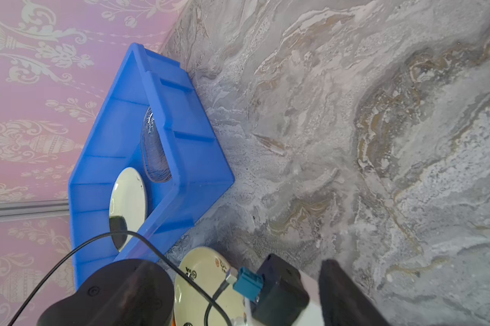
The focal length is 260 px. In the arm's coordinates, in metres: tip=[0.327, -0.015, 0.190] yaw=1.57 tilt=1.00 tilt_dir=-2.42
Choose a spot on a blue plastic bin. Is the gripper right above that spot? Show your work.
Blue plastic bin: at (152, 81)
Going straight down, the gripper lands at: (385, 224)
Gap right in the picture ≈ -0.222 m
Gap up in the picture ≈ 0.152 m
Picture right, in the arm's axes = (cos(yaw), sin(yaw)) = (cos(1.57), sin(1.57)) = (0.001, 1.000)
Picture up, in the arm's axes = (-sin(yaw), cos(yaw)) = (-1.000, 0.001)
Move = gap right · picture right + gap up · picture up = -0.222 · (0.001, 1.000) + 0.152 · (-1.000, 0.001) = (-0.152, -0.222) m
Goal = tip + move = (0.327, -0.015) + (-0.152, -0.222) = (0.175, -0.237) m
Length of the move = √((-0.152)² + (-0.222)²) = 0.269 m
Lined up (within 0.02 m)? 0.269 ≥ 0.02, so no
